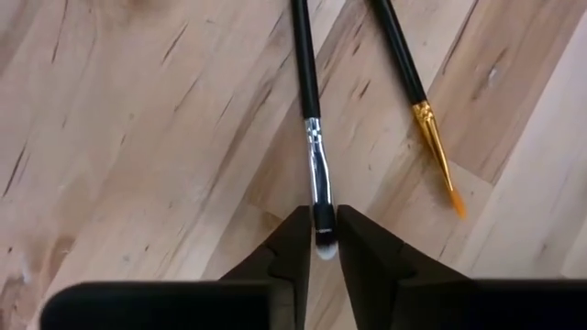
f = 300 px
Prompt: To widen the gap between the silver ferrule at column 318, row 166 and the paintbrush at column 413, row 86 by moving only the paintbrush at column 413, row 86, should it be shoved right or left in the image?
Response: right

Prompt: To stack the silver ferrule at column 318, row 166 on top of the paintbrush at column 413, row 86, which way across the picture must the silver ferrule at column 318, row 166 be moved, left or right?
Response: right

Prompt: If this picture were rotated 90 degrees clockwise, which of the long dark handle at column 402, row 54 or the gold ferrule at column 423, row 109 would be further left?
Response: the gold ferrule

